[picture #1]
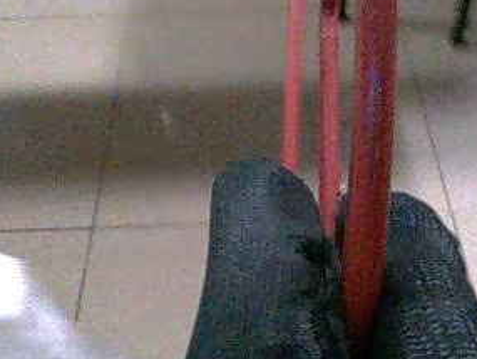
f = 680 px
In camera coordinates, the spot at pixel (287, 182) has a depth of 8.2 cm.
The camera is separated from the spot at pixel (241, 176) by 8.6 cm.
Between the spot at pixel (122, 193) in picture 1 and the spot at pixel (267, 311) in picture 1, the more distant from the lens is the spot at pixel (122, 193) in picture 1.
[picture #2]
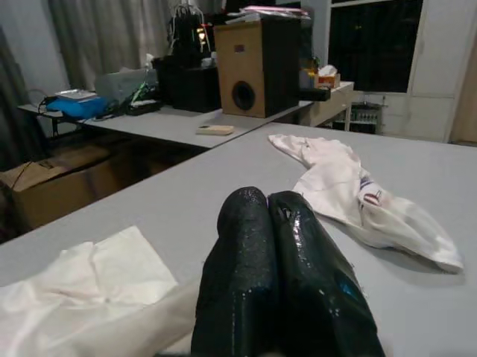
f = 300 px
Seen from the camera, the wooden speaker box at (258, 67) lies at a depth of 102.4 cm.
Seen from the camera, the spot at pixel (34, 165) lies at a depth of 115.7 cm.
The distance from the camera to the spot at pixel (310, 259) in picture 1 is 6.8 cm.
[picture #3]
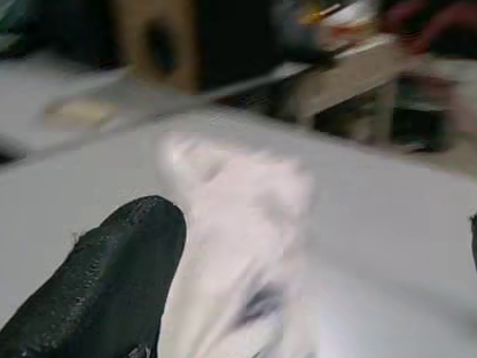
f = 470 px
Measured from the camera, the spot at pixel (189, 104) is 85.3 cm away.
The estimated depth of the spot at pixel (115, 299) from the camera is 6.9 cm.
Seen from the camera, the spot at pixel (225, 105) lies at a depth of 91.3 cm.
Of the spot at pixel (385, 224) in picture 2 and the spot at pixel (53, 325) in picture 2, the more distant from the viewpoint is the spot at pixel (385, 224) in picture 2.
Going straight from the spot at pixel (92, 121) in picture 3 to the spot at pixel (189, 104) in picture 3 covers 17.1 cm.
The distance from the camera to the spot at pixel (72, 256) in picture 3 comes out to 7.3 cm.
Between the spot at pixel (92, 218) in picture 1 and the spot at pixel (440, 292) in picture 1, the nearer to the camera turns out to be the spot at pixel (440, 292) in picture 1.
